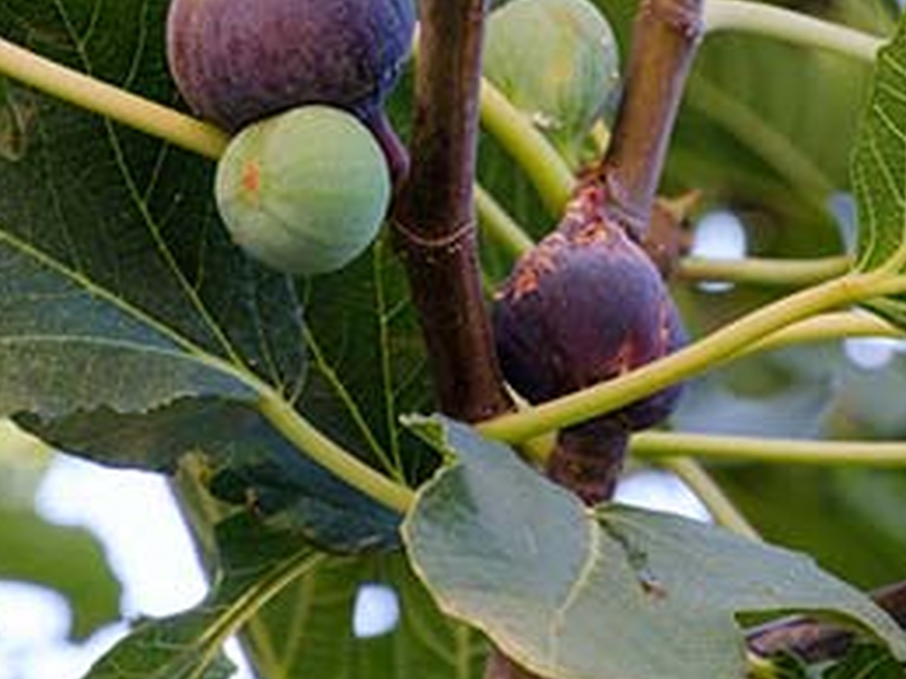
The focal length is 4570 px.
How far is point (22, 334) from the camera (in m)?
0.88
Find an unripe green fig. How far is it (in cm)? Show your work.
Position in the image: (302, 190)
Endpoints: (222, 211), (386, 169)
Apparent size = √((386 − 222)² + (211 − 169)²) = 169 px
Real size ≈ 3.0 cm
Depth = focal length × real size / apparent size = 4570 × 3.0 / 169 = 81.1 cm
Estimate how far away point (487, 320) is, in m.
0.88
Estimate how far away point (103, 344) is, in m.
0.89
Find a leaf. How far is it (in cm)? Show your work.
Position in the image: (606, 579)
Endpoints: (407, 526), (904, 656)
Apparent size = √((904 − 407)² + (656 − 526)²) = 514 px
Real size ≈ 9.0 cm
Depth = focal length × real size / apparent size = 4570 × 9.0 / 514 = 80.0 cm
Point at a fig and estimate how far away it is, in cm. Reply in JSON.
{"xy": [292, 19], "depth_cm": 82.3}
